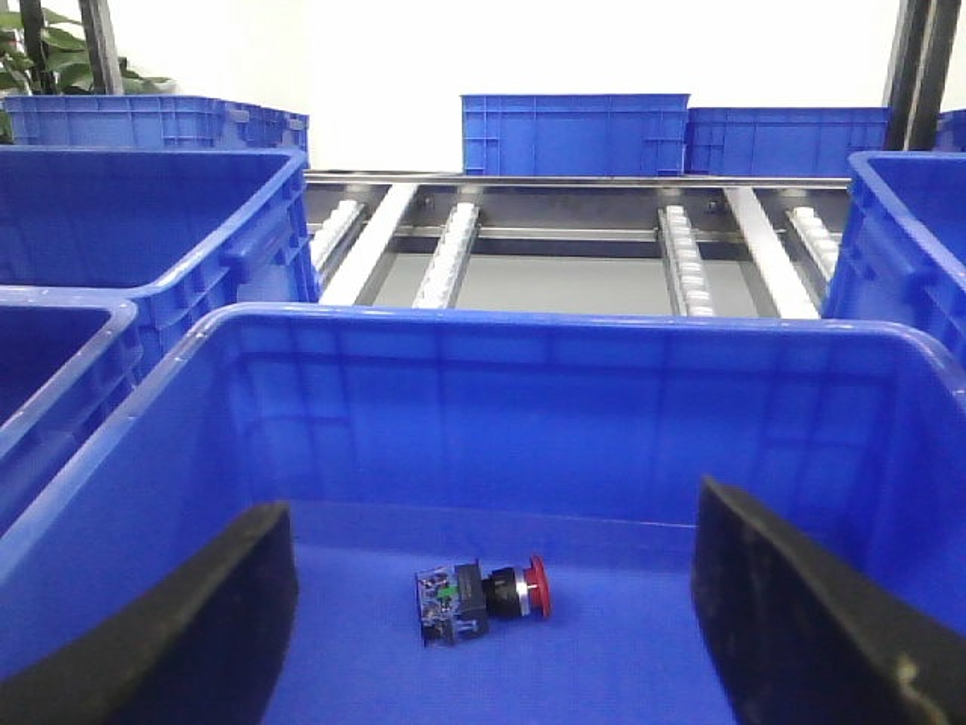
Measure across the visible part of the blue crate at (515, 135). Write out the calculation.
Actual size ~ 39.3 cm
Edge pixels: (464, 135), (684, 135)
Size in pixels = 684 - 464 = 220 px
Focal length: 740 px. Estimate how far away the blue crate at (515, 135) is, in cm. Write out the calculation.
Distance = focal length * actual size / size in pixels = 740 * 39.3 / 220 = 132.2 cm
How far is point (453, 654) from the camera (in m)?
0.427
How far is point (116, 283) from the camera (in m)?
0.844
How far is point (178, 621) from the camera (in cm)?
8.1
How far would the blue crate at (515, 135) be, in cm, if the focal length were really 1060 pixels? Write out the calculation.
Distance = focal length * actual size / size in pixels = 1060 * 39.3 / 220 = 189.4 cm
